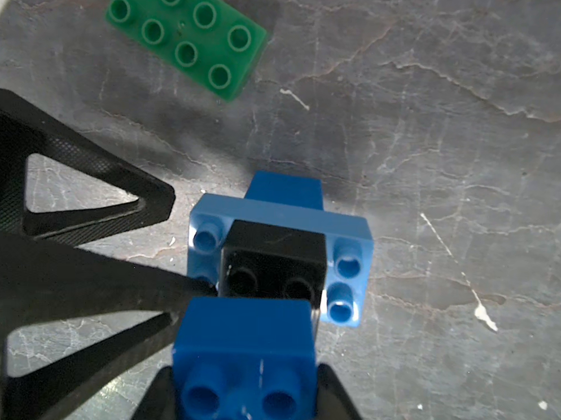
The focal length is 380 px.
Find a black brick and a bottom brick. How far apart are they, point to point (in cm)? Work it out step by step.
Black brick: at (274, 258), depth ≈ 11.4 cm
Bottom brick: at (286, 188), depth ≈ 16.7 cm
Offset in the image plane ≈ 2.0 cm
Depth offset = 16.7 - 11.4 = 5.3 cm
Total distance = √(offset in the image plane² + depth offset²) = √(2.0² + 5.3²) = 5.7 cm
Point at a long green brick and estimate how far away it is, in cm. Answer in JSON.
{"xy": [185, 29], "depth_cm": 15.6}
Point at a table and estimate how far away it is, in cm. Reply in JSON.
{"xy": [534, 181], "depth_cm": 16.5}
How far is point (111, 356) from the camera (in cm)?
11.4
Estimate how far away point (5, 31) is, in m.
0.190
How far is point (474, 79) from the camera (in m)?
0.160
